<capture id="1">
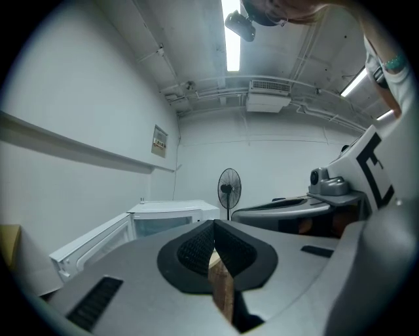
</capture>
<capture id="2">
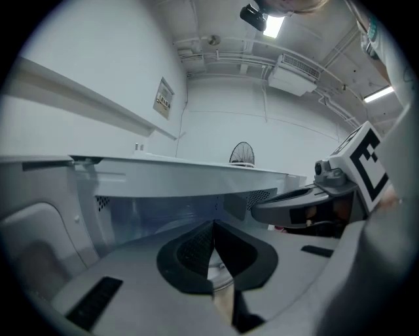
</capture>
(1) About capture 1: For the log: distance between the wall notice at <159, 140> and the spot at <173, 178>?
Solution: About 94 cm apart.
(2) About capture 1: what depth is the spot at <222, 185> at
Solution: Somewhere near 191 cm.
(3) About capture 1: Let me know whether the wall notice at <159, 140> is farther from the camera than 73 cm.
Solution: Yes
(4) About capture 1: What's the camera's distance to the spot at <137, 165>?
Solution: It's about 139 cm away.
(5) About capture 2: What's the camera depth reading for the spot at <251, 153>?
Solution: Looks like 158 cm.
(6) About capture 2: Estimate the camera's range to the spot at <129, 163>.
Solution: Around 6 cm.
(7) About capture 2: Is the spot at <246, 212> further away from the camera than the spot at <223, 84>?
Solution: No
